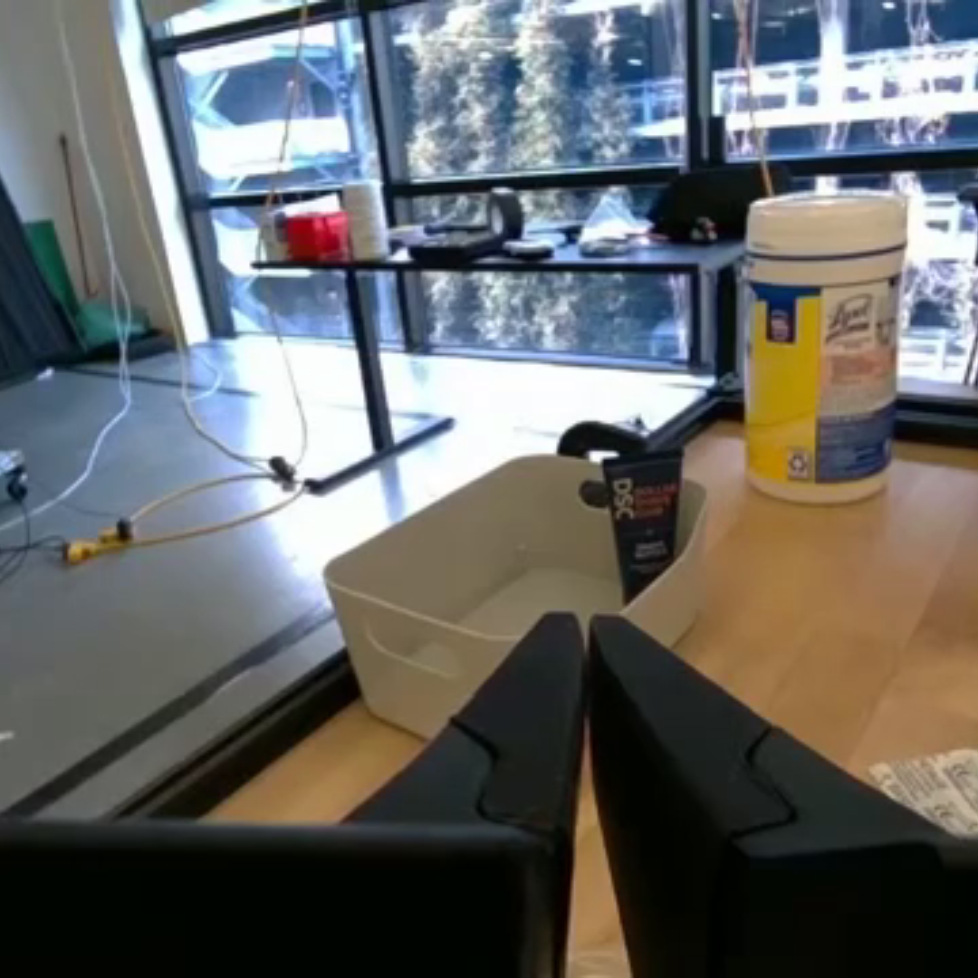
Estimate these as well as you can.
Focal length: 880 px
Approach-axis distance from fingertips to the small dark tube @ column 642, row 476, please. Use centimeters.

36.7 cm

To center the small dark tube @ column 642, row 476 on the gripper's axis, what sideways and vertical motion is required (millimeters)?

right 69 mm and down 100 mm

